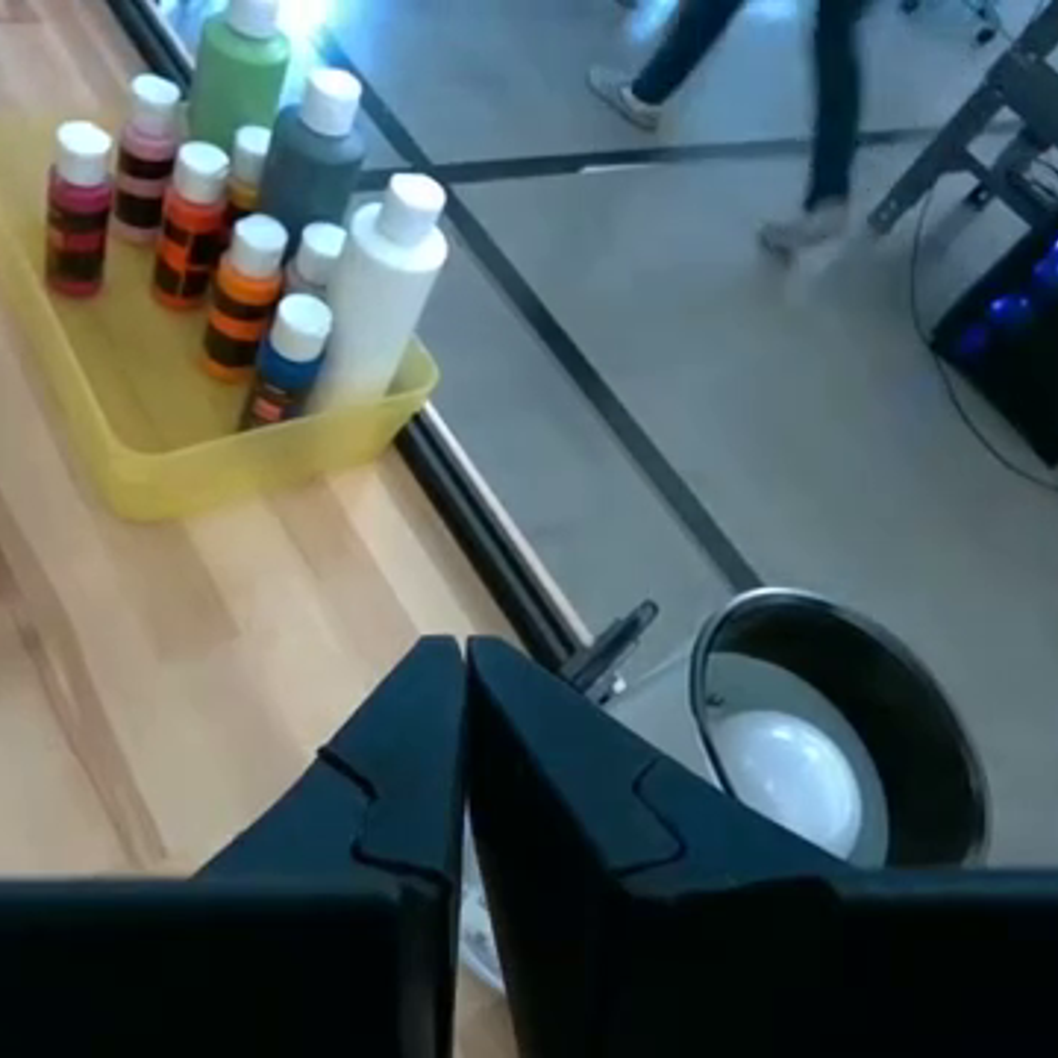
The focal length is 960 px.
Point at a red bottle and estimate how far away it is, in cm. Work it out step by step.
Pixel: (80, 171)
Endpoints: (80, 121), (80, 295)
Span in the image = 295 - 121 = 174 px
Real span ~ 9.8 cm
Depth = focal length * real span / span in the image = 960 * 9.8 / 174 = 54.1 cm
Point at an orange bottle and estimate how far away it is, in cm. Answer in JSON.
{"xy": [198, 195], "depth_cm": 51.6}
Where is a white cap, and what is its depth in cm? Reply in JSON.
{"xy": [327, 107], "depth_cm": 47.3}
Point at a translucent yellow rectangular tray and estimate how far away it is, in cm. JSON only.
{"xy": [151, 412], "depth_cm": 53.0}
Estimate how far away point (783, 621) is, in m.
0.328
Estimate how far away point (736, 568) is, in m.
1.828
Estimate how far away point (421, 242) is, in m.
0.454
